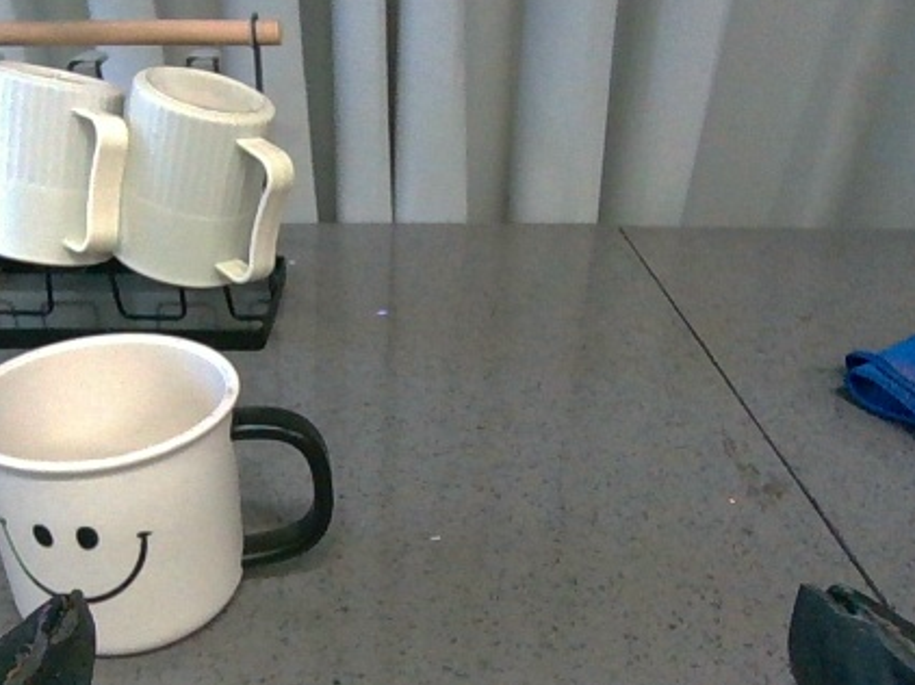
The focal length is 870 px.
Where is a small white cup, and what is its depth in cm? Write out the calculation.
Position in the image: (48, 139)
Edges: (40, 262), (56, 70)
Span in the image = √((56 - 40)² + (262 - 70)²) = 193 px
Actual span ≈ 10.3 cm
Distance = focal length · actual span / span in the image = 870 · 10.3 / 193 = 46.4 cm
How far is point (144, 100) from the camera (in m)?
0.441
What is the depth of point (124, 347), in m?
0.340
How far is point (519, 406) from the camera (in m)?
0.468
